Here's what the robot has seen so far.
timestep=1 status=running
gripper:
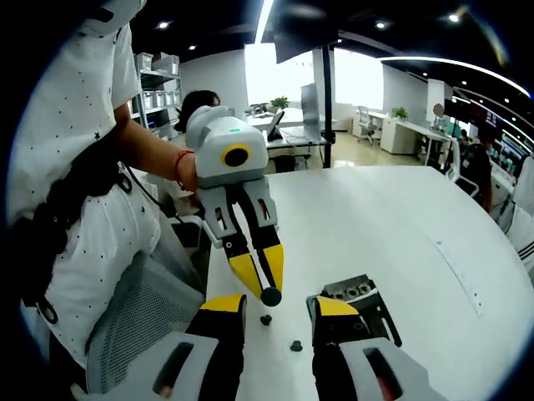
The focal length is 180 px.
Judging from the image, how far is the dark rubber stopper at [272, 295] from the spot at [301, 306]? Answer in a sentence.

My estimate is 15.5 cm.

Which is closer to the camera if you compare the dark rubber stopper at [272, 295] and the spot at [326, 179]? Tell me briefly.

The dark rubber stopper at [272, 295], it seems.

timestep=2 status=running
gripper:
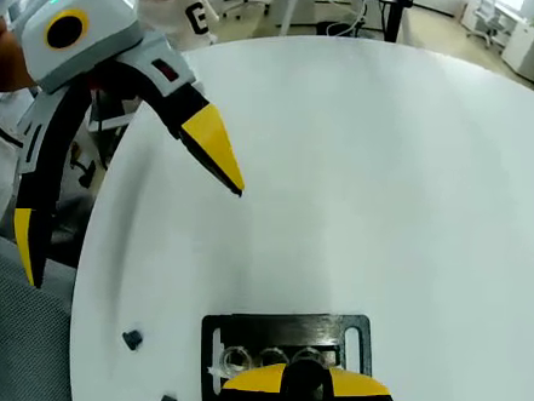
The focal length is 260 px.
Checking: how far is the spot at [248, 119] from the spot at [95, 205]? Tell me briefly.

22.8 cm or so.

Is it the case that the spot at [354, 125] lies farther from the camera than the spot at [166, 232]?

Yes.

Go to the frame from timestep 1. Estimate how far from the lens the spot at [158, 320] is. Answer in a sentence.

The camera is 19.8 cm from the spot at [158, 320].

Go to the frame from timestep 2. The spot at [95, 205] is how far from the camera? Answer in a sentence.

It's 28.9 cm away.

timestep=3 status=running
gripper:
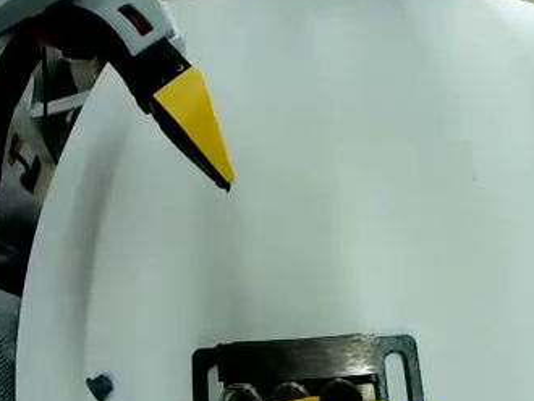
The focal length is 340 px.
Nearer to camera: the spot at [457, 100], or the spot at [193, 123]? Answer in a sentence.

The spot at [193, 123] is in front.

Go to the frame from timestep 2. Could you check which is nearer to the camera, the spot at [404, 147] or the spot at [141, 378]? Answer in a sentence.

It looks like the spot at [141, 378] is nearer.

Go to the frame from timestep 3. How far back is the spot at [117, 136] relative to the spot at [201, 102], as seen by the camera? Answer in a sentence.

It's 19.1 cm deeper.

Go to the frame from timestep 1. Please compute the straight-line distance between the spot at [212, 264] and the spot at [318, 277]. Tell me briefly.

Roughly 22.3 cm.

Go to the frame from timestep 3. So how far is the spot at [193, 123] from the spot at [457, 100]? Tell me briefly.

Approximately 25.9 cm.

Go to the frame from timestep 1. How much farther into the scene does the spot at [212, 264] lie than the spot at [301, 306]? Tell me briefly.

Approximately 8.5 cm.

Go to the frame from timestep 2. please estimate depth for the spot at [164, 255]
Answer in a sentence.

That's 23.7 cm.

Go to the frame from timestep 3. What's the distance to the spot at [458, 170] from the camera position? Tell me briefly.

Roughly 23.8 cm.

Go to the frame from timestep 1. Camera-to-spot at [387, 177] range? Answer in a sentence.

Its depth is about 60.3 cm.

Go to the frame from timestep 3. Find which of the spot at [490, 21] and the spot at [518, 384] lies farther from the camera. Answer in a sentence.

It would be the spot at [490, 21].

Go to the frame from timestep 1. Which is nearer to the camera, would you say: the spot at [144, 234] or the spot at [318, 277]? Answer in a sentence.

That would be the spot at [144, 234].

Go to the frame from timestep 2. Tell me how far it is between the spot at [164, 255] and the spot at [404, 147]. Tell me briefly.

~28.4 cm

